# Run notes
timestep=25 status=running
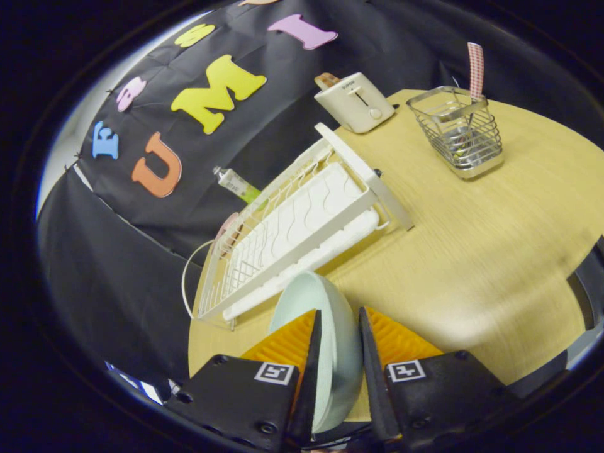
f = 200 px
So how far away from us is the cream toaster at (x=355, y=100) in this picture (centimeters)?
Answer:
36.2
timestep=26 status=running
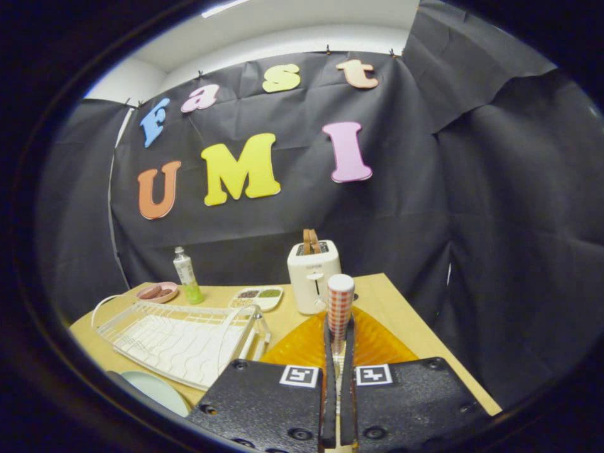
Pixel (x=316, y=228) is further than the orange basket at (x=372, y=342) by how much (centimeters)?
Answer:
71.9
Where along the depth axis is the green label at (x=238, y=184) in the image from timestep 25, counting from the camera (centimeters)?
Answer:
58.6
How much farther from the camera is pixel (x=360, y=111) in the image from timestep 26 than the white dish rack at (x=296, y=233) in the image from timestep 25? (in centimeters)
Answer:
39.5
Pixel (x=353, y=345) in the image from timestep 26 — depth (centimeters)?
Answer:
8.3
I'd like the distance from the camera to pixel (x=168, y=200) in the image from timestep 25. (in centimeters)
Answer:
85.3
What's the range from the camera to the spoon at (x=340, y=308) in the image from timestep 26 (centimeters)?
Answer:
9.7
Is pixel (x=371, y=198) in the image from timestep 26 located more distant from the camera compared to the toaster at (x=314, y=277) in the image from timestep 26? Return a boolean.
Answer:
True
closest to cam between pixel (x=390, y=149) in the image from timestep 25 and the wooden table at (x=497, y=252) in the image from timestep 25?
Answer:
wooden table at (x=497, y=252) in the image from timestep 25
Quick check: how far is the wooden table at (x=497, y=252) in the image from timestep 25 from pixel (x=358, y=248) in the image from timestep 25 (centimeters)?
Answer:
15.8
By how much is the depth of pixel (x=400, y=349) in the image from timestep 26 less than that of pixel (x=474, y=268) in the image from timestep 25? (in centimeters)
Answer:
4.7
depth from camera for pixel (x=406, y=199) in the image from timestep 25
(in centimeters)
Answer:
22.8
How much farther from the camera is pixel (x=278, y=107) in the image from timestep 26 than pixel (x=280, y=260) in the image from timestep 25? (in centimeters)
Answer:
56.0
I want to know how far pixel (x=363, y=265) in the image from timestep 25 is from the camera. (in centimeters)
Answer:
21.2
